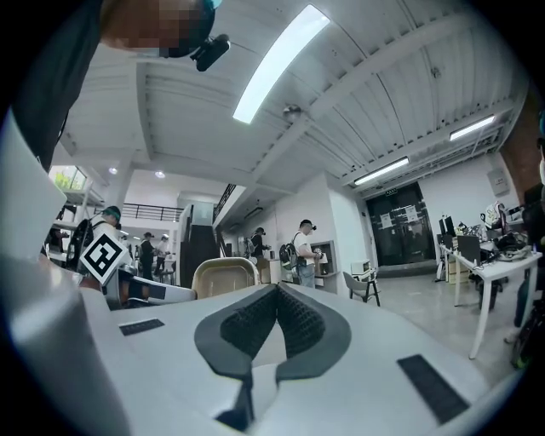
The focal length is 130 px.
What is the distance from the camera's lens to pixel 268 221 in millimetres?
4682

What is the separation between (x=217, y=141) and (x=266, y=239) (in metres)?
3.520

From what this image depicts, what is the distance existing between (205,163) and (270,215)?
2.787 m

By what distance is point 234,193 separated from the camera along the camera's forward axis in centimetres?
385.1

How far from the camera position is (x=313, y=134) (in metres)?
1.956

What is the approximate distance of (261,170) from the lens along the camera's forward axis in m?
2.592

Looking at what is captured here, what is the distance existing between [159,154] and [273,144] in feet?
7.341

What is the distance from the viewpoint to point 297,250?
2.016 meters

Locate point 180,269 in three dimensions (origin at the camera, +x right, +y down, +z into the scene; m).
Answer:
(-3.211, 1.688, 3.756)

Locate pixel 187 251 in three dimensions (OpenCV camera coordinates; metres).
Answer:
(-3.526, 1.269, 4.659)

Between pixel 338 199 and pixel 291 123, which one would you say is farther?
pixel 338 199

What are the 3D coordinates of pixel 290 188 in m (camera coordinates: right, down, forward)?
(0.478, -0.913, 3.612)

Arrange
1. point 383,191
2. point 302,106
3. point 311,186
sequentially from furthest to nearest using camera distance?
1. point 383,191
2. point 311,186
3. point 302,106

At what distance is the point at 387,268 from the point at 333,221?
10.790ft

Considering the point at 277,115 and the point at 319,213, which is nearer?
the point at 277,115

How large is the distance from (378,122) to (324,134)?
1.022m

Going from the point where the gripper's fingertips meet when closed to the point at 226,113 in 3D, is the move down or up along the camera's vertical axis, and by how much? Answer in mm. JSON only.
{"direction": "up", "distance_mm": 1586}

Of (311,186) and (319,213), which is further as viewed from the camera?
(311,186)

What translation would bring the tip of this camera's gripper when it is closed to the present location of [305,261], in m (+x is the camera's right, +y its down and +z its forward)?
(0.505, 0.606, 1.880)

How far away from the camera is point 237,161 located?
99.14 inches

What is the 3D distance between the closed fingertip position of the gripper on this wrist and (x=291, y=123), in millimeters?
2295

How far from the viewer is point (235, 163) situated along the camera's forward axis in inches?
100.62

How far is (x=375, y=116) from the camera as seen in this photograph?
4.785ft

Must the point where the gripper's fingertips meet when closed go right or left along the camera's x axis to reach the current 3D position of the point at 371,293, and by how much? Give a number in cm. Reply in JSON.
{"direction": "right", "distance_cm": 150.1}

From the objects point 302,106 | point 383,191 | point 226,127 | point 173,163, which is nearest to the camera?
point 302,106

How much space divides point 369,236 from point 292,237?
272.9 centimetres

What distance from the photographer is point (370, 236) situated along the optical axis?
3919 mm
